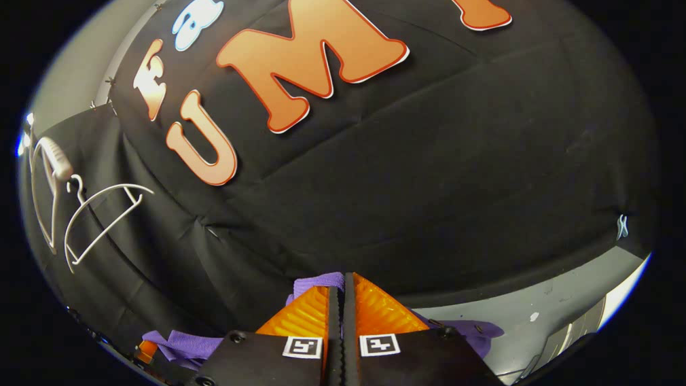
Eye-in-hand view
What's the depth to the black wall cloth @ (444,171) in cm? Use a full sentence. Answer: The camera's distance to the black wall cloth @ (444,171) comes out to 48.0 centimetres.
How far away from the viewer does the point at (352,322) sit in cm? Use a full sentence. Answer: Relative to the camera, the point at (352,322) sits at a depth of 8.6 centimetres.
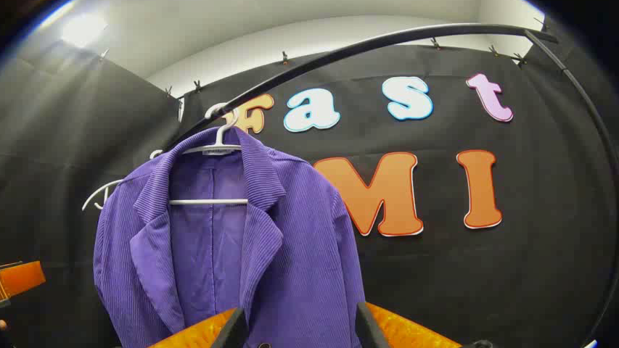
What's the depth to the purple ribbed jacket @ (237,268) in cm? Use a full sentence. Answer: The camera's distance to the purple ribbed jacket @ (237,268) comes out to 30.8 centimetres.
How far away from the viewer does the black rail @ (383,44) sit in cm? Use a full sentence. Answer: Relative to the camera, the black rail @ (383,44) sits at a depth of 24.7 centimetres.
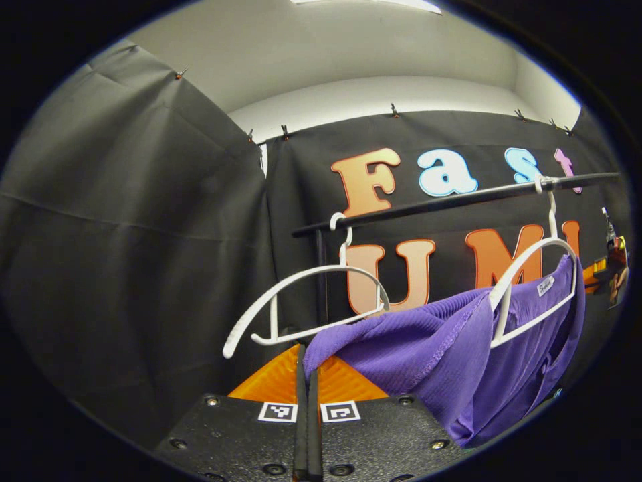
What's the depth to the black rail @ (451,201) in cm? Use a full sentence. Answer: The camera's distance to the black rail @ (451,201) comes out to 22.5 centimetres.
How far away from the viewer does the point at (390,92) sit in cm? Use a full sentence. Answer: Relative to the camera, the point at (390,92) sits at a depth of 157.7 centimetres.
